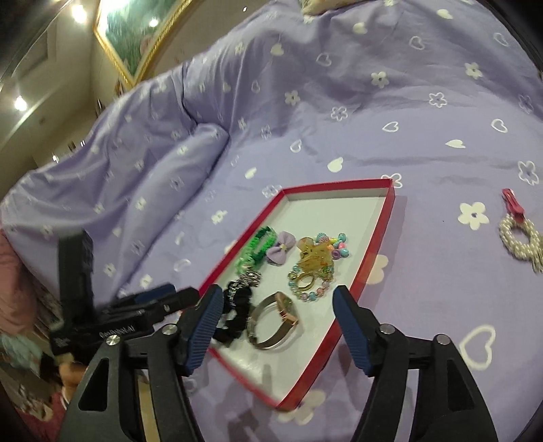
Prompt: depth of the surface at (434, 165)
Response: 9.2 inches.

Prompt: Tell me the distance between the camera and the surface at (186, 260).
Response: 16.6 inches.

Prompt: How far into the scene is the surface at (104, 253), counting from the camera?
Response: 20.5 inches.

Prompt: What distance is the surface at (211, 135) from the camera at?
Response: 27.7 inches.

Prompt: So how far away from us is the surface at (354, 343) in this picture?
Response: 3.2 inches.

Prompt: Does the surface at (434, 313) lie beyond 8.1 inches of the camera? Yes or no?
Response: No.

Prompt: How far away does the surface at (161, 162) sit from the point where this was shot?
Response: 26.2 inches.

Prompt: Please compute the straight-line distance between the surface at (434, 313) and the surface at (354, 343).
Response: 4.4 inches.

